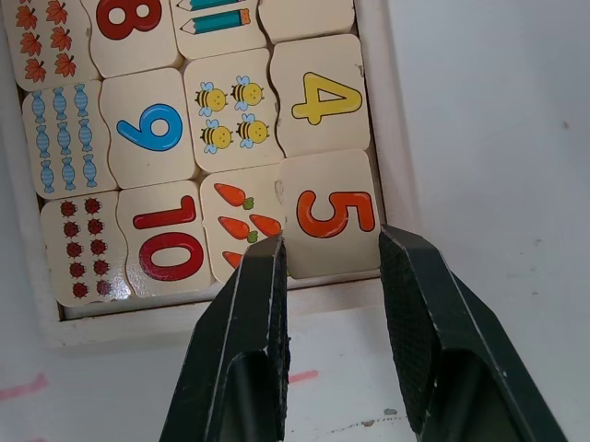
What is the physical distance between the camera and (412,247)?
80mm

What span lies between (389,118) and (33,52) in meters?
0.116

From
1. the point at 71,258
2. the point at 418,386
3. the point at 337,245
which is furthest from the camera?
the point at 71,258

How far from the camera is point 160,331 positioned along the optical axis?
0.401 feet

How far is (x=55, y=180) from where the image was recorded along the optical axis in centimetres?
11.8

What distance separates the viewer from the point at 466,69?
10.9 centimetres

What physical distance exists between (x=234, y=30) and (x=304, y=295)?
0.280ft

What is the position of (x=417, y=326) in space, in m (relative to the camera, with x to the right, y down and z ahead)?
(0.024, 0.020, 0.069)

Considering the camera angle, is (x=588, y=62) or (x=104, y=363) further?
(x=104, y=363)

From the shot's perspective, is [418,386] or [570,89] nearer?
[418,386]

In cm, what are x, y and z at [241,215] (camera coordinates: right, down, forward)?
(-1.7, -0.1, 11.4)

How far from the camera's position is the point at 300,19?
10.8 cm

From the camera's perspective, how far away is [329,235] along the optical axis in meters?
0.098

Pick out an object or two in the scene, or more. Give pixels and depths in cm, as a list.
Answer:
- carrot tile (241, 216): 11.4 cm

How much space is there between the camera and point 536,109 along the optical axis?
10.8 cm

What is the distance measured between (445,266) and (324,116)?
0.193 ft

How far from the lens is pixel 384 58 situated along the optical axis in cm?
10.9

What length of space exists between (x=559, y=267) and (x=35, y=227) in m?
0.172
